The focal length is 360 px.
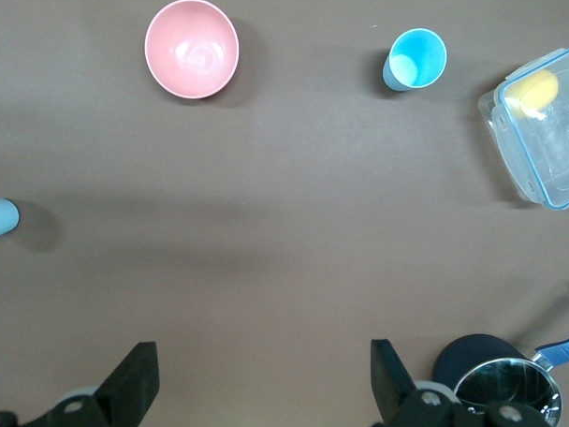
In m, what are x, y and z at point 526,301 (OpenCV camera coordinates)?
(0.413, 0.151, 0.607)

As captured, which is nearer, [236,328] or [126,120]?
[126,120]

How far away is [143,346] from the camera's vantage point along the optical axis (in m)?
0.144

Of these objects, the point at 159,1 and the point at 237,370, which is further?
the point at 237,370

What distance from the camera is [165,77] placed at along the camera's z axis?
539 millimetres

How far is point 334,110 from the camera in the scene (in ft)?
1.868

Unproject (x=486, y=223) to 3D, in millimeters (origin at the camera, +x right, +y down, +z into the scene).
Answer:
(332, 16, 589)

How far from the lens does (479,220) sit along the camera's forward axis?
58.8cm

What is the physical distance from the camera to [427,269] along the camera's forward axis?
0.604 metres

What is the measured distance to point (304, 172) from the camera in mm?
586

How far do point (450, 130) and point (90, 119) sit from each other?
22.75 inches

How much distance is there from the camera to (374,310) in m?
0.619

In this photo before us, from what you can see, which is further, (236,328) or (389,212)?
(236,328)

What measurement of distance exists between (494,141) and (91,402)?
628mm

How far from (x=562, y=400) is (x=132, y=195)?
829 mm

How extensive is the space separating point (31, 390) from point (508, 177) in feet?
3.007

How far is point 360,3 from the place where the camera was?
0.543m

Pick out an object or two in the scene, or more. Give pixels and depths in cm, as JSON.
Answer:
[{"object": "pink bowl", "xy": [193, 47], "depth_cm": 55.1}, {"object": "container", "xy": [543, 128], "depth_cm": 50.3}, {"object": "pot", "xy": [506, 394], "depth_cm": 57.8}, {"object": "lone cup", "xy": [415, 59], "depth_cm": 53.8}]
